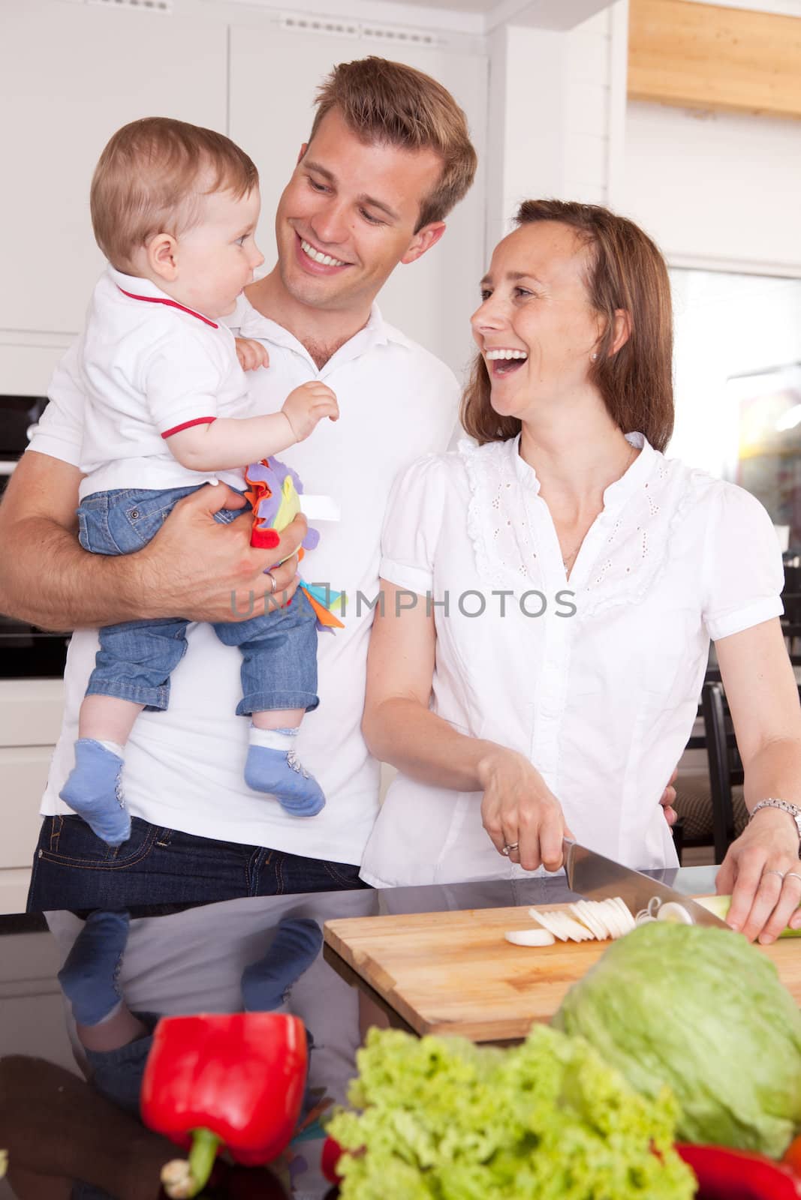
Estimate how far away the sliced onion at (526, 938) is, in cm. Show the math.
Edge pixels: (505, 938), (554, 938)
True size ≈ 4.4 cm
Apparent size = 554 - 505 = 49 px
Focal length ≈ 1180 px
Depth = focal length · true size / apparent size = 1180 · 4.4 / 49 = 106.0 cm
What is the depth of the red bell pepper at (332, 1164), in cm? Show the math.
Edge pixels: (332, 1138), (329, 1183)
True size ≈ 2.5 cm
Apparent size = √((332 - 329)² + (1183 - 1138)²) = 45 px
Depth = focal length · true size / apparent size = 1180 · 2.5 / 45 = 65.6 cm
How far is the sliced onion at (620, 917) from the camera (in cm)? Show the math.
Edge pixels: (617, 897), (625, 935)
True size ≈ 3.5 cm
Apparent size = √((625 - 617)² + (935 - 897)²) = 39 px
Depth = focal length · true size / apparent size = 1180 · 3.5 / 39 = 105.9 cm
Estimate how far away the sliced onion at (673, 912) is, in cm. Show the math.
Edge pixels: (655, 914), (695, 919)
True size ≈ 3.5 cm
Apparent size = √((695 - 655)² + (919 - 914)²) = 40 px
Depth = focal length · true size / apparent size = 1180 · 3.5 / 40 = 103.2 cm
